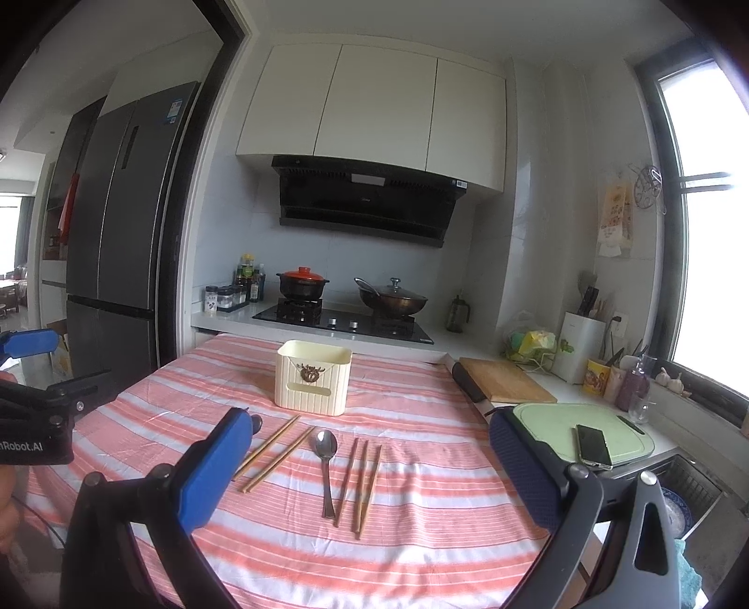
Input: How wide must the gripper open to fit around the cream utensil holder at pixel (313, 373)? I need it in centimeters. Return JSON.
Output: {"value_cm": 15.5}
Input: Tell me the distance from the camera to the wooden board at pixel (503, 381). I need it in centimeters. Return JSON.
Output: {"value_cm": 74.2}
Input: Is the phone farther from the camera than the green cutting board at pixel (550, 424), or is it the other way around? Return JSON.
Output: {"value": "green cutting board"}
